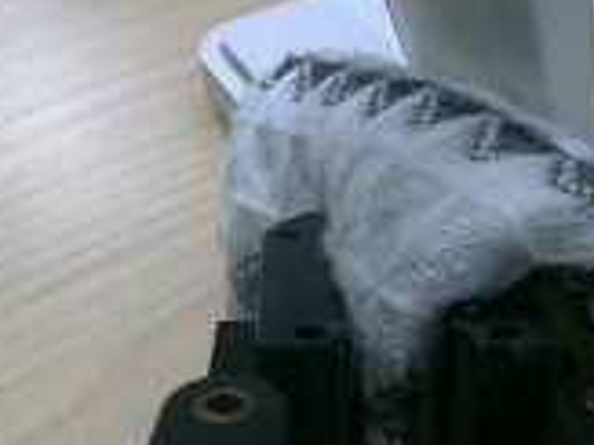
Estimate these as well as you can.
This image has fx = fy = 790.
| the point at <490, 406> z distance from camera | 7 cm |
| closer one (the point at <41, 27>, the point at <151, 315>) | the point at <151, 315> |
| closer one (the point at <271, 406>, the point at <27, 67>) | the point at <271, 406> |
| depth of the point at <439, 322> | 8 cm |
